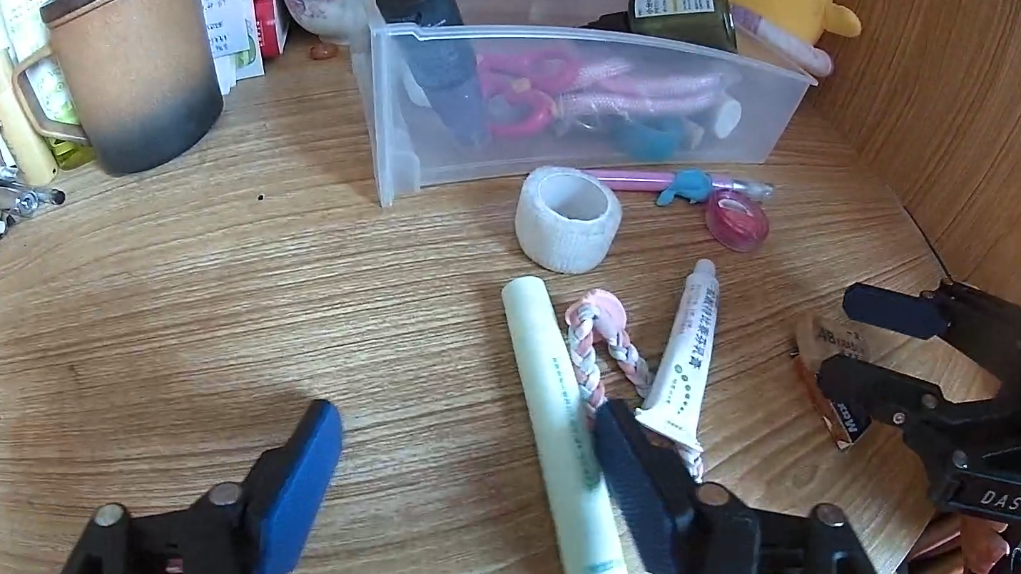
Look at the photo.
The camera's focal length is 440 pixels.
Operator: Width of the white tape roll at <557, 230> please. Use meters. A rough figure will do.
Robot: Close to 0.04 meters.
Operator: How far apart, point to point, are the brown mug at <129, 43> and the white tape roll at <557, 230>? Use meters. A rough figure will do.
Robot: That's roughly 0.21 meters.
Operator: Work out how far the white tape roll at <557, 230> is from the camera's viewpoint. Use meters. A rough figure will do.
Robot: The white tape roll at <557, 230> sits about 0.15 meters away.
